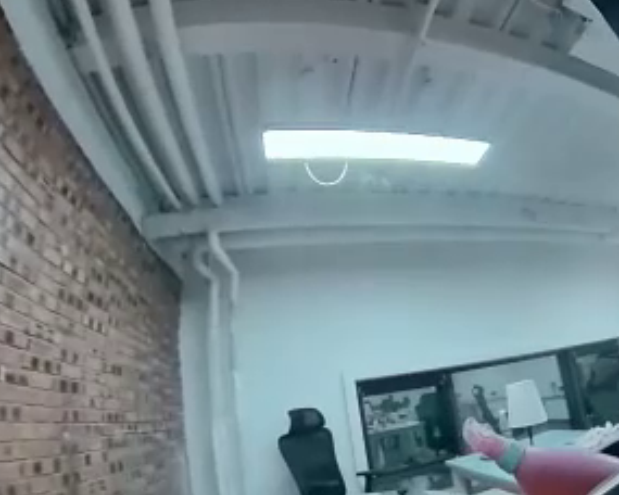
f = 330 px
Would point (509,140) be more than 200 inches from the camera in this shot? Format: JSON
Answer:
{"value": false}
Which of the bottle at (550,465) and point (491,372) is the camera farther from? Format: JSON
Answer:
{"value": "point (491,372)"}
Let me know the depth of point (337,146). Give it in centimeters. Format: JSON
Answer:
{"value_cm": 166.5}
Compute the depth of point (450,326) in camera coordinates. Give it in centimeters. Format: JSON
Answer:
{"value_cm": 260.5}
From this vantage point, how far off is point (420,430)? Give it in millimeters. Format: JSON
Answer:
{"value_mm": 2316}
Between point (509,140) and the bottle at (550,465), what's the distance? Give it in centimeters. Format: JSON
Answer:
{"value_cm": 255.9}
